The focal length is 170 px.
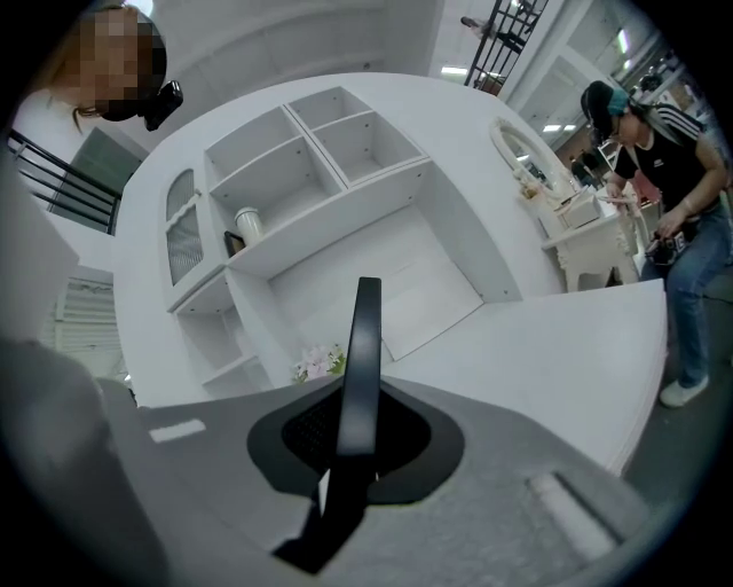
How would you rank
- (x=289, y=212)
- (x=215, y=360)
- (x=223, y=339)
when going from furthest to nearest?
(x=289, y=212) → (x=223, y=339) → (x=215, y=360)

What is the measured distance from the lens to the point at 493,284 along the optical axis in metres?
0.494

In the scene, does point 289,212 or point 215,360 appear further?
point 289,212

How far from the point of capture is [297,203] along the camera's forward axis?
673 mm

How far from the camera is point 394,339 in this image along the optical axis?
22.92 inches

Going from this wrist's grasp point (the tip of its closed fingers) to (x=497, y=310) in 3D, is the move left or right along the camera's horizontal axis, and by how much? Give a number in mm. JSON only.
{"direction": "right", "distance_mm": 421}

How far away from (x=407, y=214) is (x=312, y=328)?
591mm

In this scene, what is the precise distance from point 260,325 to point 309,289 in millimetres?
241

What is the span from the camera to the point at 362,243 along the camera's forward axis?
0.662 m

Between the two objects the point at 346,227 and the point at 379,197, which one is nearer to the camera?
the point at 379,197

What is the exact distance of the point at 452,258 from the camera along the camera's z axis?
63.3cm

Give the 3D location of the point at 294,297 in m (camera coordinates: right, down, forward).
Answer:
(-0.266, 0.029, 0.640)

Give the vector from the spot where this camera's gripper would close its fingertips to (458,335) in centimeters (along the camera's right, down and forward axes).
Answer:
(29.5, 8.5, 37.1)

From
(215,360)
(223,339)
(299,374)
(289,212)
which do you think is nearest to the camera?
(299,374)

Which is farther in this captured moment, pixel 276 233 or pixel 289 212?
pixel 289 212

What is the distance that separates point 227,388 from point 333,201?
2.249ft

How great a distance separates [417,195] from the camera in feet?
2.014

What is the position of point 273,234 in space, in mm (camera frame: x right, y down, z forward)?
(-240, -147, 415)

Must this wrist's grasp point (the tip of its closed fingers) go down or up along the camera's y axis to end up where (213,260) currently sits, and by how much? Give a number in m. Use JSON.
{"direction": "up", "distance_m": 0.134}

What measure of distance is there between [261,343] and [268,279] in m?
0.316

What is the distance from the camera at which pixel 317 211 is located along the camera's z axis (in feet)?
1.417

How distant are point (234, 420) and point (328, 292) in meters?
0.605

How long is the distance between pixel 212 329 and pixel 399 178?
0.841m

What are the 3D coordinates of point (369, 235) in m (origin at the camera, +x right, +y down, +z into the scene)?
(0.021, -0.215, 0.665)

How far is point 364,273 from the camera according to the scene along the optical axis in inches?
25.53

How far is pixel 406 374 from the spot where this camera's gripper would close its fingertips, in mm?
396

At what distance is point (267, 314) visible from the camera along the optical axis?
0.507m
